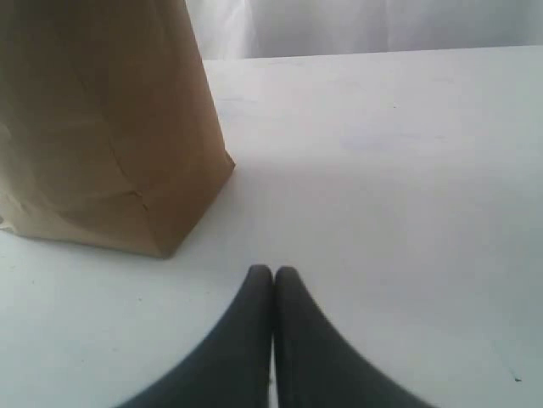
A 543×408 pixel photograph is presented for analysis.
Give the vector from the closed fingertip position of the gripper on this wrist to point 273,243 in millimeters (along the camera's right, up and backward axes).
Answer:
(3, -18, -241)

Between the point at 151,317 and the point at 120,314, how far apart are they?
26 millimetres

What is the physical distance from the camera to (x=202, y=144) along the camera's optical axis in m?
0.39

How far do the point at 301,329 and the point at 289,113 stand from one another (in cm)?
49.3

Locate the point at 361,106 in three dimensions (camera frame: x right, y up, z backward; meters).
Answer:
(0.119, 0.103, -0.548)

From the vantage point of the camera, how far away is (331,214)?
0.38 m

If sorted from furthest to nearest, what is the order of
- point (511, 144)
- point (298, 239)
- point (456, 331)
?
point (511, 144)
point (298, 239)
point (456, 331)

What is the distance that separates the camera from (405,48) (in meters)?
0.75

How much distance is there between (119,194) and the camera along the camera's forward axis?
0.33 m

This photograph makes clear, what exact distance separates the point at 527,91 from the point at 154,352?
516 mm

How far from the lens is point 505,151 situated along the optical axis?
42.6cm

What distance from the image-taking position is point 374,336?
27.7cm

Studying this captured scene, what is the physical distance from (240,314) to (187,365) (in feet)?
0.07

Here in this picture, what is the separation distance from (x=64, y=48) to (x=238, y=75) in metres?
0.46

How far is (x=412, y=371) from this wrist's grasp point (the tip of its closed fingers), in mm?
180

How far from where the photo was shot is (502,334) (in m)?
0.27

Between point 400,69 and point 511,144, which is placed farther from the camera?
point 400,69

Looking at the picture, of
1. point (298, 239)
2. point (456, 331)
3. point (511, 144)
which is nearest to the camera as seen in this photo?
point (456, 331)

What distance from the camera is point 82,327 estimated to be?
31.5 centimetres

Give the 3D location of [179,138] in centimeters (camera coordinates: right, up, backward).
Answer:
(-7.6, 4.0, -35.2)

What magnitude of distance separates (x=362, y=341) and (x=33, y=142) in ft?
0.89

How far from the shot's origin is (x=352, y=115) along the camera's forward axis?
1.744 feet

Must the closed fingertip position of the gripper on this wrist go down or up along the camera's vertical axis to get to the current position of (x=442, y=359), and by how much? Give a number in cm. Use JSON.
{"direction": "down", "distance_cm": 7.4}

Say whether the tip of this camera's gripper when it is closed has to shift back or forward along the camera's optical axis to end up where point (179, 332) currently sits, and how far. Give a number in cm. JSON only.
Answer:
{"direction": "forward", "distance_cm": 17.9}

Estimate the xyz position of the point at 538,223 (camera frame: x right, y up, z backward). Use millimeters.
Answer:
(216, -31, -340)

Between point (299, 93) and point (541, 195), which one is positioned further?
point (299, 93)
